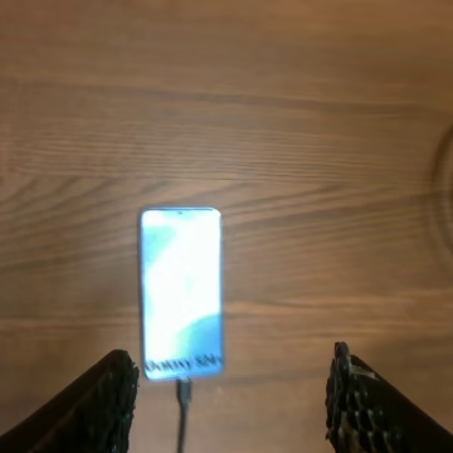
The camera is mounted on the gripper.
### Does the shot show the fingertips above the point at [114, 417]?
yes

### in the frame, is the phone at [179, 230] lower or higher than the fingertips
higher

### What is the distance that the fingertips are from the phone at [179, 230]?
29.8 cm

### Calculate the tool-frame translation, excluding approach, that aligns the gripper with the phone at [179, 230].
5.5 cm to the left, 10.1 cm down

